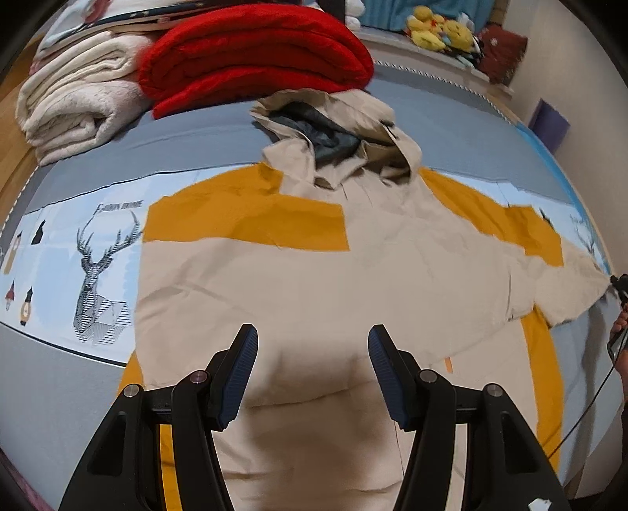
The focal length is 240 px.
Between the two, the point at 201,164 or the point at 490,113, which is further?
the point at 490,113

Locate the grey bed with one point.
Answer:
[59, 393]

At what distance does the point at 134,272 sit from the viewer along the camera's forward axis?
25.4cm

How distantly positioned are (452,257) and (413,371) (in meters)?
0.261

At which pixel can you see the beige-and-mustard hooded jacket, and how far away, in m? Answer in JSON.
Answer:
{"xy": [314, 283], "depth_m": 0.252}

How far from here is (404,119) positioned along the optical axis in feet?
1.553

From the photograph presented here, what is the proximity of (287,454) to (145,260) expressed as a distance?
0.253 m

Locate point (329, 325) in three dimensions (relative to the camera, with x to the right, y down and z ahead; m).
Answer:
(0.017, 0.057, 0.234)

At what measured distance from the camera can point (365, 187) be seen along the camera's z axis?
322 millimetres

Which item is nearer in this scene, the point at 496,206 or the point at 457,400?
the point at 457,400

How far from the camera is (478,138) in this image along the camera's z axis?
491 mm

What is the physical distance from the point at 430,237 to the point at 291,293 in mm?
199

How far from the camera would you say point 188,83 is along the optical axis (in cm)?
38.2

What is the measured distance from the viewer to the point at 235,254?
245mm

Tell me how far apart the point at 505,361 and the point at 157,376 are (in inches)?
15.80

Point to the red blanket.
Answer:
(255, 51)

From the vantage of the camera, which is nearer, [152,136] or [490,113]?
[152,136]

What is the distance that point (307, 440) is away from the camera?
0.179 m

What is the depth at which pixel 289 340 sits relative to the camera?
0.223 meters

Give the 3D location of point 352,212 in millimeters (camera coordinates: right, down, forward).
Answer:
(50, -70, 296)
